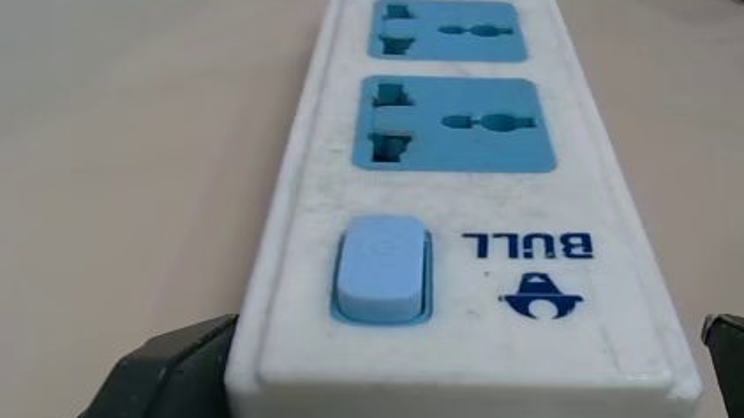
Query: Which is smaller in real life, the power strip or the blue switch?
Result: The blue switch.
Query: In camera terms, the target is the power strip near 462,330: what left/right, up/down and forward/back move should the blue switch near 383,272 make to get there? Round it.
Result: Right 1 centimetre, down 1 centimetre and back 0 centimetres.
